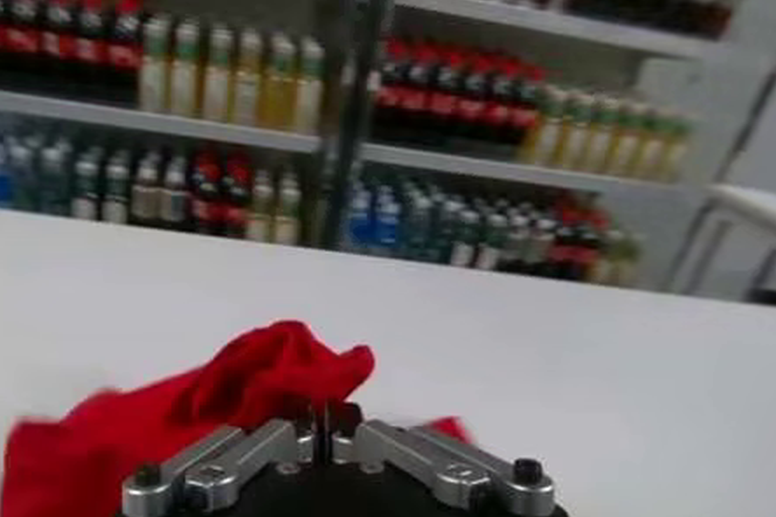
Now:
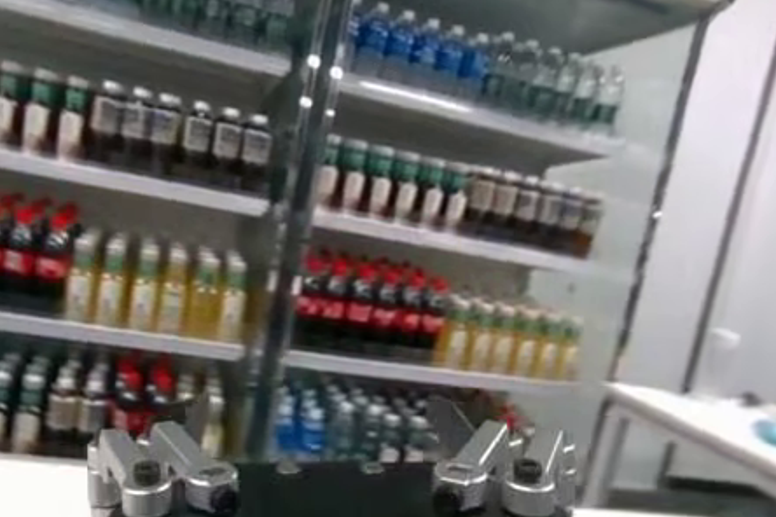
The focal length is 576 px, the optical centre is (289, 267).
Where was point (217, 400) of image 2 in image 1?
[293, 193]
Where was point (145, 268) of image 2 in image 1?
[218, 55]
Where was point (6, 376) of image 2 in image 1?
[91, 167]
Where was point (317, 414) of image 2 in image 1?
[392, 209]
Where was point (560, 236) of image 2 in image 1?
[690, 13]
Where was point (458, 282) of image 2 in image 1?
[557, 71]
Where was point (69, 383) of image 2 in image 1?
[150, 174]
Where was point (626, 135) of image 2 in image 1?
out of view
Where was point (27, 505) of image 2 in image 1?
[115, 263]
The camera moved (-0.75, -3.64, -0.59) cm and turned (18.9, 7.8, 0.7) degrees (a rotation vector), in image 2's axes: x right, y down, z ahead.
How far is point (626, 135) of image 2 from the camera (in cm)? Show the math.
Match in image 1: out of view, so can't triangulate
Depth ~ 158.0 cm
